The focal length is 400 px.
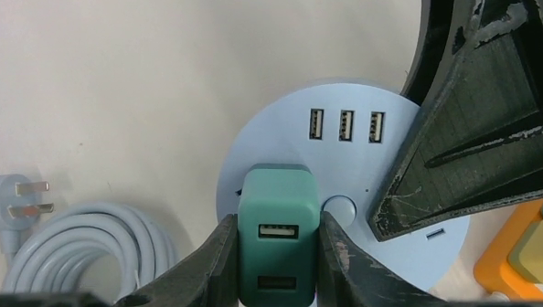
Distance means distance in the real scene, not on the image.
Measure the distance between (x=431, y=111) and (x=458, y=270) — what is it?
0.687 ft

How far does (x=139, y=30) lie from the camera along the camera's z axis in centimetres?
32.7

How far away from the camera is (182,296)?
0.245 ft

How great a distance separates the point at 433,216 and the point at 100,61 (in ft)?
0.896

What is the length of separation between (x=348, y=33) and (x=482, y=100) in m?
0.234

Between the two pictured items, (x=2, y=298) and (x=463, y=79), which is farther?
(x=463, y=79)

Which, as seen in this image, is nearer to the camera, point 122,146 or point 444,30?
point 444,30

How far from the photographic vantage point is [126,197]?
28.3 centimetres

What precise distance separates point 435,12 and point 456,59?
0.157ft

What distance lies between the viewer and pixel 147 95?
310mm

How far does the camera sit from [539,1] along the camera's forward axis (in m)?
0.112

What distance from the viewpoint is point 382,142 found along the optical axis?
15.8 centimetres

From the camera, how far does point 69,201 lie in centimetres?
27.7

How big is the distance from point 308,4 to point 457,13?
24.3 centimetres

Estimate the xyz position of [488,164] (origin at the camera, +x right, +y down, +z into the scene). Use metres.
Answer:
(0.079, 0.004, 0.141)

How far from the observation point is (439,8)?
0.166 meters

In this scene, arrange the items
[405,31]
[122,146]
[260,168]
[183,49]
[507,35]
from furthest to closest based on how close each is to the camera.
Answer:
[405,31]
[183,49]
[122,146]
[260,168]
[507,35]

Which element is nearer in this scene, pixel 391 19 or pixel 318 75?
pixel 318 75

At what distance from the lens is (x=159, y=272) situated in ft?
0.801

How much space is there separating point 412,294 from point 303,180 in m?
0.068

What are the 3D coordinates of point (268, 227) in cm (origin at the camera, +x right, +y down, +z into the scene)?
(-0.1, 2.3, 12.1)

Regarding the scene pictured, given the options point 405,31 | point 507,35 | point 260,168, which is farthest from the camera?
point 405,31

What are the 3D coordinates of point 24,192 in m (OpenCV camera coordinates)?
(-0.148, 0.024, 0.240)
